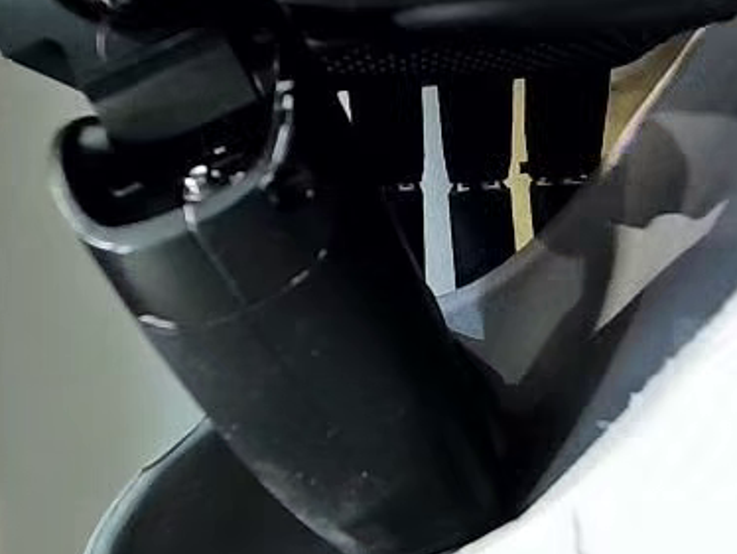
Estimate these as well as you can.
What is the depth value of the point at (225, 371)?
About 6.3 centimetres from the camera.
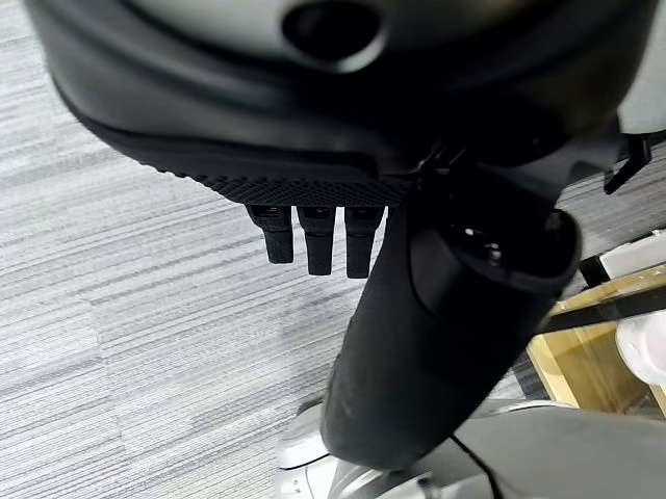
What is the depth value of the point at (252, 448)?
About 50.2 centimetres from the camera.
